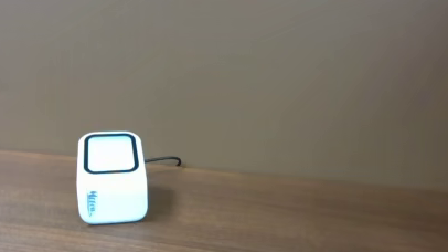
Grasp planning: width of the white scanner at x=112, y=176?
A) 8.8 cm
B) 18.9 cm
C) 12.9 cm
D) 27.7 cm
A) 8.8 cm

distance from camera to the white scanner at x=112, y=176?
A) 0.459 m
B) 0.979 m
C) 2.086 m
A) 0.459 m

